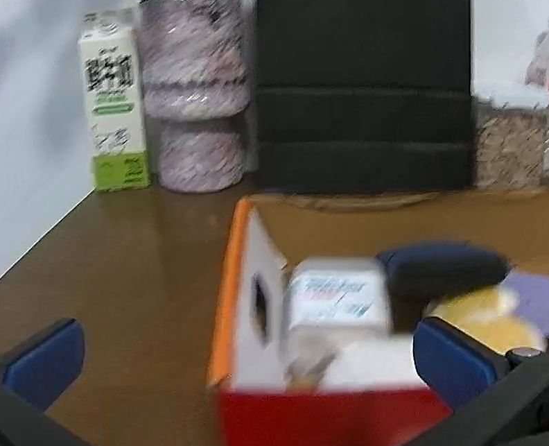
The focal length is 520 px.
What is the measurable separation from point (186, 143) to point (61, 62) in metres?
0.272

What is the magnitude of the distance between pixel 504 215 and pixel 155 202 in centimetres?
40.2

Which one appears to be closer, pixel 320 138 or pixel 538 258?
pixel 538 258

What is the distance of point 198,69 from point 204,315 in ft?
1.028

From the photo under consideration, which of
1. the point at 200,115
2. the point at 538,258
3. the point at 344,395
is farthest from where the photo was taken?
the point at 200,115

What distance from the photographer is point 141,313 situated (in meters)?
0.399

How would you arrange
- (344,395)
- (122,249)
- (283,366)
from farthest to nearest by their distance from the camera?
1. (122,249)
2. (283,366)
3. (344,395)

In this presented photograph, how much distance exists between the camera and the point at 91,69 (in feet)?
2.005

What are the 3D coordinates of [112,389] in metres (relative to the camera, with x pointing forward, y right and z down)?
(0.316, -0.105, 0.110)

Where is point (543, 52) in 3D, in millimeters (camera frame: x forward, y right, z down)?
(627, 380, -232)

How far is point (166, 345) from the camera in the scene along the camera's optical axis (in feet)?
1.186

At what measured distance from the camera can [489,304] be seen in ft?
0.963

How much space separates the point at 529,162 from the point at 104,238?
524mm

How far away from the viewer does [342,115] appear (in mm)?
601

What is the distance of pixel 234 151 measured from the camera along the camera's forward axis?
65.7 cm

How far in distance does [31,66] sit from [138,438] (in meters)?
0.651

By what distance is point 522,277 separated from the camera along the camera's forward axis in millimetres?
396

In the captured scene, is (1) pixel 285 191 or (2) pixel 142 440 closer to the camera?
(2) pixel 142 440

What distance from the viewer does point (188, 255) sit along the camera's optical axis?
49.3 cm

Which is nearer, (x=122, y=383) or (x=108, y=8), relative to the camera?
(x=122, y=383)

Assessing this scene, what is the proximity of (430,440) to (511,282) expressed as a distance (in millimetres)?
366

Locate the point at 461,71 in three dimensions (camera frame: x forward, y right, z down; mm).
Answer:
(563, 221, -175)

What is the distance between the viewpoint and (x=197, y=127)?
622 millimetres
